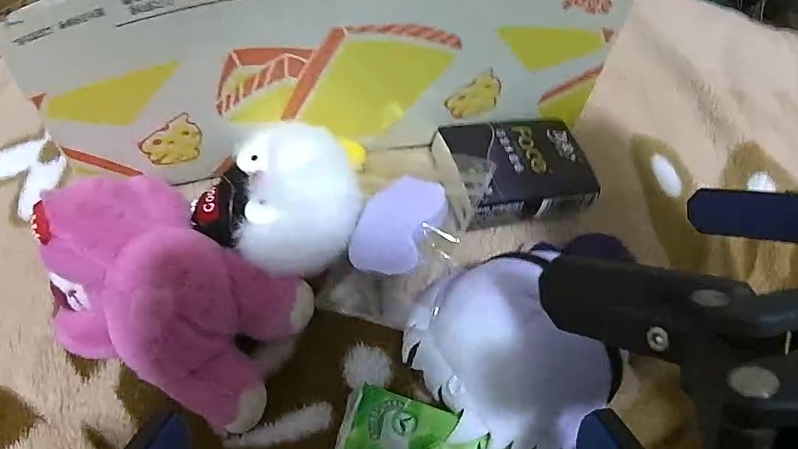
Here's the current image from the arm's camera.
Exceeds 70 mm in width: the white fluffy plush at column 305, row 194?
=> no
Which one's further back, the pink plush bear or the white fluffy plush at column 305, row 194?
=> the white fluffy plush
